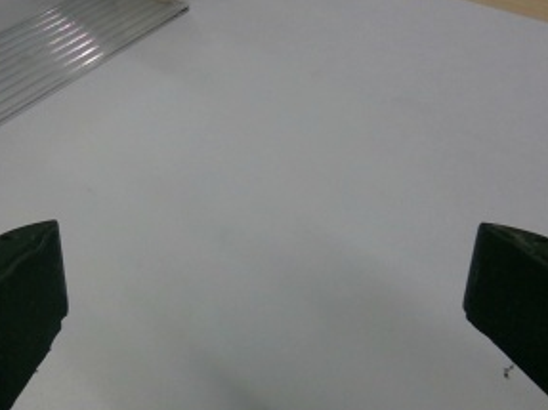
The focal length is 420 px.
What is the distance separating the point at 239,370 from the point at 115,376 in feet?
0.163

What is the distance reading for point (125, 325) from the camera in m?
0.171

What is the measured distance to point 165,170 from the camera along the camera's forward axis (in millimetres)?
223

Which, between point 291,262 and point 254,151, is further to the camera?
point 254,151

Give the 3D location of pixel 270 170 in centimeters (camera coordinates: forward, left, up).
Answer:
(22.5, 0.3, 1.8)

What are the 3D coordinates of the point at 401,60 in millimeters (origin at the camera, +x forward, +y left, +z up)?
(286, -83, 96)

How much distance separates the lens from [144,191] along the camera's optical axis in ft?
0.702

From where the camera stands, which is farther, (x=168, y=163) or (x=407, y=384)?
(x=168, y=163)

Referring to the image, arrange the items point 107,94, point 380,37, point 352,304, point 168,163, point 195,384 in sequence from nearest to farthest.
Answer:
point 195,384 → point 352,304 → point 168,163 → point 107,94 → point 380,37

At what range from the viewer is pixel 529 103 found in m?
0.262

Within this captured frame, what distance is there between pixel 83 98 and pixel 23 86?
0.149ft

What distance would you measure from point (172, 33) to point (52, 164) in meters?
0.141

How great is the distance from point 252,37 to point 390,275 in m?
0.199

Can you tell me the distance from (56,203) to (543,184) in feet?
0.821

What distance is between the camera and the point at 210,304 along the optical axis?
179 millimetres

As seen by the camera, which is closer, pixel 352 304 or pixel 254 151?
pixel 352 304

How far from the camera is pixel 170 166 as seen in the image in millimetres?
225

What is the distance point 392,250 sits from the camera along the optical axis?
0.199 m

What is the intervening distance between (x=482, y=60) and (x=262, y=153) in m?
0.165

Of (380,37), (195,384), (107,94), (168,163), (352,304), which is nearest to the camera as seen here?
(195,384)

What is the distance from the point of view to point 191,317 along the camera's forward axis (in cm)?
17.5

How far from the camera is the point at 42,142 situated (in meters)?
0.233

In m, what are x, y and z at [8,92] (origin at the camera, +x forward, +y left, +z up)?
(0.257, 0.176, 0.075)
